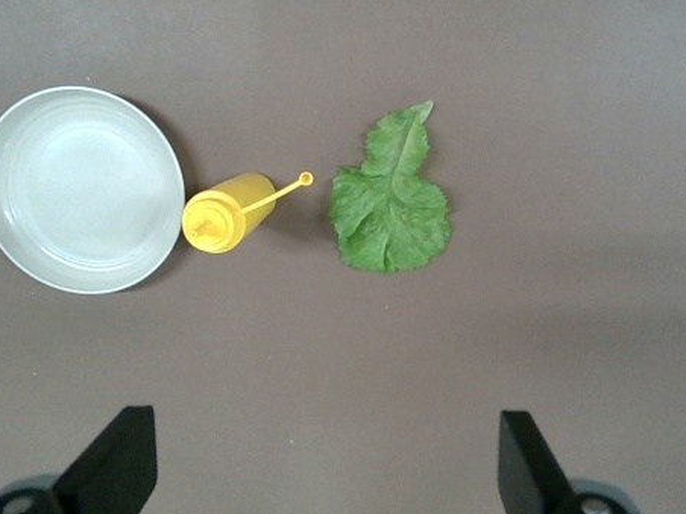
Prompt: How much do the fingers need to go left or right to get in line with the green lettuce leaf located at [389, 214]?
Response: My estimate is 3.2 cm right.

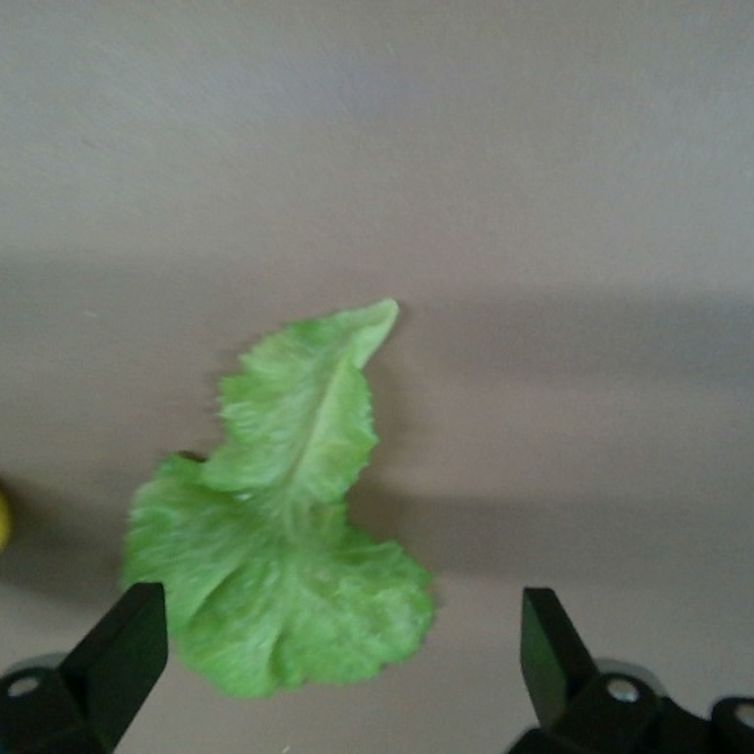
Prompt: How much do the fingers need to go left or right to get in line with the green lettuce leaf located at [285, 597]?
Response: My estimate is 2.8 cm left.

